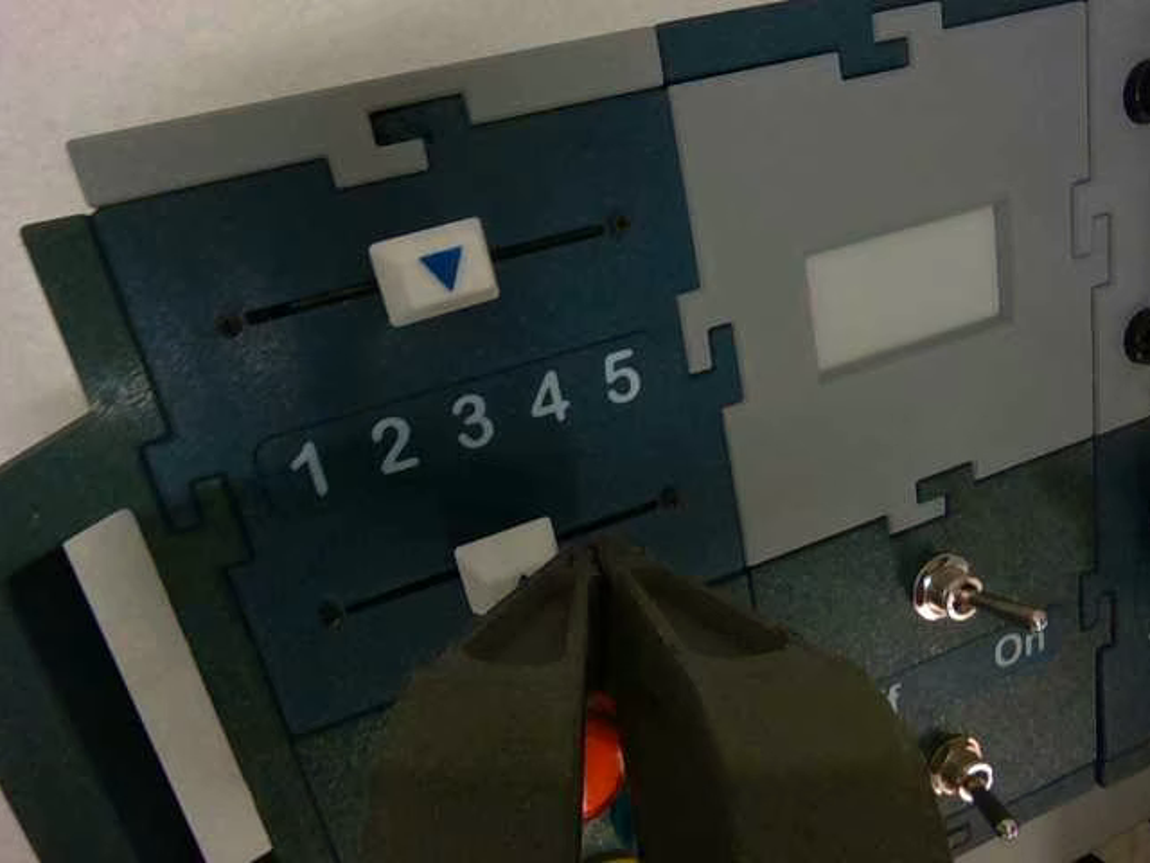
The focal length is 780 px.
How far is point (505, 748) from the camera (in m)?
0.071
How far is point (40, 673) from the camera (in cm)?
13.2
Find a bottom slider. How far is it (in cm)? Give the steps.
Location: (507, 563)
Endpoints: (462, 583), (557, 549)
Size in pixels = sqrt((557 - 462)^2 + (583 - 549)^2) = 101 px
Actual size: about 1.9 cm
Distance from the camera = focal length * actual size / size in pixels = 780 * 1.9 / 101 = 14.7 cm
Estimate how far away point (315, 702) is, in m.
0.147
